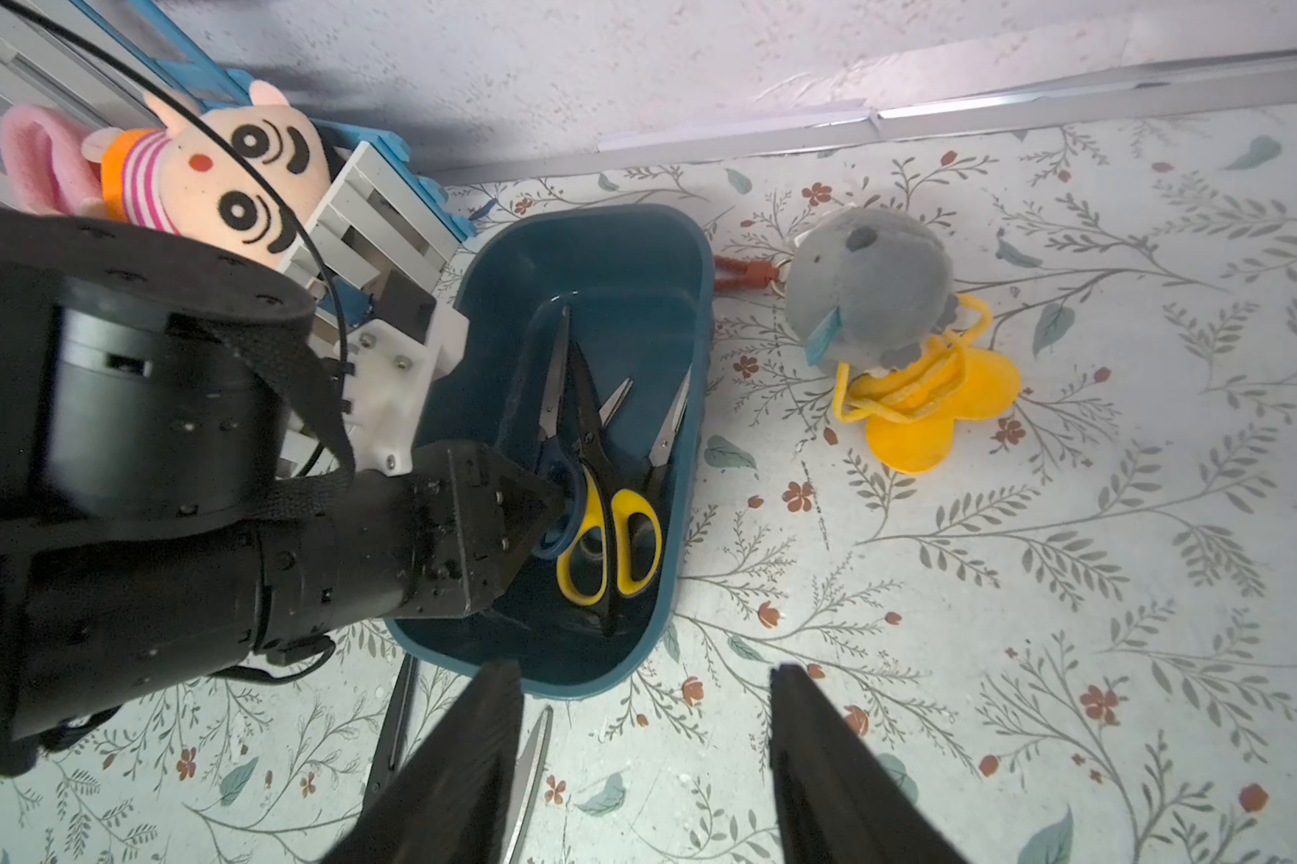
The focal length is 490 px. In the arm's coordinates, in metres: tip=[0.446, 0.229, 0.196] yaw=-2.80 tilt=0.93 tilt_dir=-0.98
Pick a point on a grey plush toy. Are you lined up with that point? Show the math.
Grey plush toy: pixel (868, 273)
Where the gripper would land, going straight down: (753, 672)
Error right in the image ~ 0.073 m
Error up in the image ~ 0.155 m
Image right, in the arm's axes = (cos(yaw), sin(yaw)) = (cos(-2.80), sin(-2.80)) = (-0.942, -0.335)
Image up, in the arm's axes = (-sin(yaw), cos(yaw)) = (0.335, -0.942)
Move = error right * image right + error up * image up = 0.073 * (-0.942, -0.335) + 0.155 * (0.335, -0.942) = (-0.017, -0.170) m
New position = tip + move = (0.446, 0.229) + (-0.017, -0.170) = (0.429, 0.059) m
Distance to move = sqrt((-0.017)**2 + (-0.170)**2) = 0.171 m
Lined up (within 0.02 m)? 0.171 >= 0.02, so no
